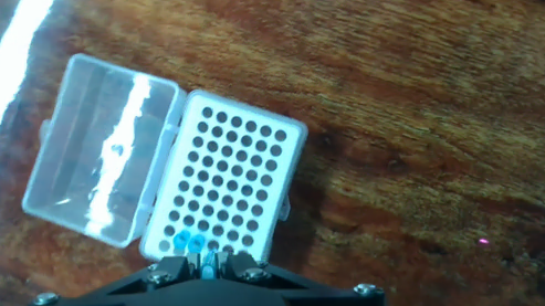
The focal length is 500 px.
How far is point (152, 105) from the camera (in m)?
0.398
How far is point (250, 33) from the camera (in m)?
0.398
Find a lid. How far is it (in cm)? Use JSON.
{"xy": [113, 128], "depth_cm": 39.9}
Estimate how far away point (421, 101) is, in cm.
38.9
